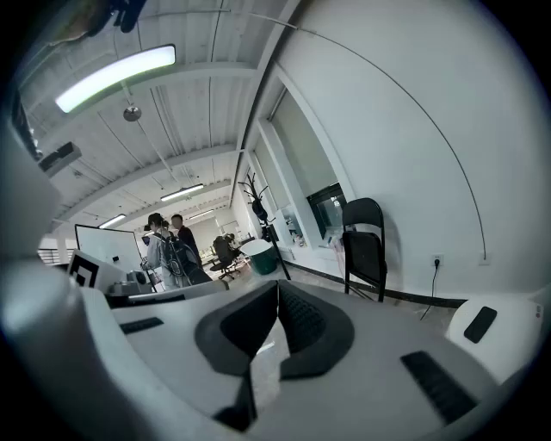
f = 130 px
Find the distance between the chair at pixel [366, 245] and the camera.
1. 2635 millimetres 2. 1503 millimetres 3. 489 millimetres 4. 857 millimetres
4. 857 millimetres
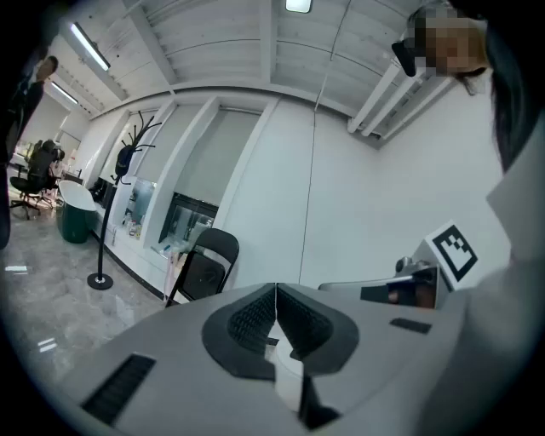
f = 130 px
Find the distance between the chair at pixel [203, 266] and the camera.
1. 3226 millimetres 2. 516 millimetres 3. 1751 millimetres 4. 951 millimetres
4. 951 millimetres
